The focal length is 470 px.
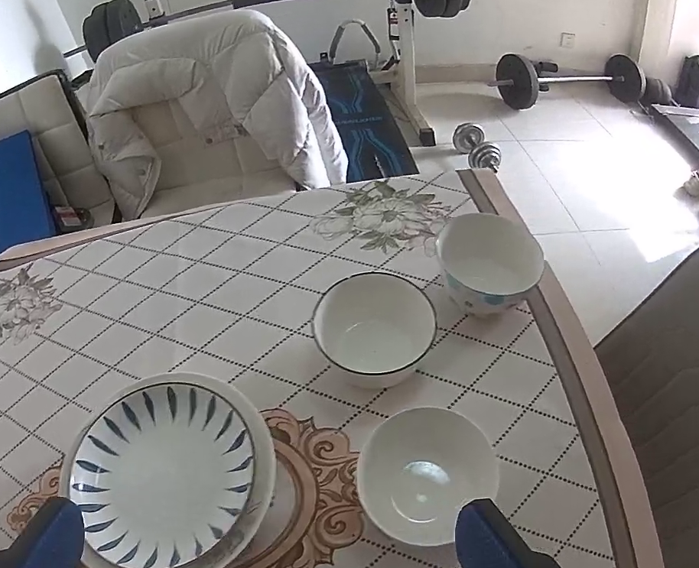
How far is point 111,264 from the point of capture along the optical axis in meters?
0.581

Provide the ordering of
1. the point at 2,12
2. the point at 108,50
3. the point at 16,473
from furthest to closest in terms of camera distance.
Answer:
the point at 2,12, the point at 108,50, the point at 16,473

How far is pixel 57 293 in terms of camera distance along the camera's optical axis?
1.831ft

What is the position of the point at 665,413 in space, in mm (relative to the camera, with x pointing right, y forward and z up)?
(453, 536, -152)

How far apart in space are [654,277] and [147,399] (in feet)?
5.536

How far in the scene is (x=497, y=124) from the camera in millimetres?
2062

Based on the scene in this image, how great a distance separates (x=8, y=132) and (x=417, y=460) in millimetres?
1241

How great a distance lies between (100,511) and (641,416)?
27.85 inches

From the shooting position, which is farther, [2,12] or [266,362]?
[2,12]

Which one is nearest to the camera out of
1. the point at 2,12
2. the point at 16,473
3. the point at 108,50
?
the point at 16,473

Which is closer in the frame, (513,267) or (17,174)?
(513,267)

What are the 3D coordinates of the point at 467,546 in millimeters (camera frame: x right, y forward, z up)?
(33, 103, -64)

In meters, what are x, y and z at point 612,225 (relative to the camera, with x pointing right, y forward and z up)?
(1.024, 1.625, 0.264)

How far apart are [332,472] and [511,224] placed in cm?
32.0

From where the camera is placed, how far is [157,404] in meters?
0.409

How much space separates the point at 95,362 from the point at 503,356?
451 mm

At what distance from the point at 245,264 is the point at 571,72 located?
2.633 m

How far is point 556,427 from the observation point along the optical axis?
0.411 meters

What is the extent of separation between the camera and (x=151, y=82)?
0.940 meters

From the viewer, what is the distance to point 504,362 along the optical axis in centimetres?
45.8

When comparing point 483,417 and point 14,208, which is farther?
point 14,208

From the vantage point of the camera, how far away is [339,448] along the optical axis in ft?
1.342

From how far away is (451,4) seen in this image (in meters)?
1.598
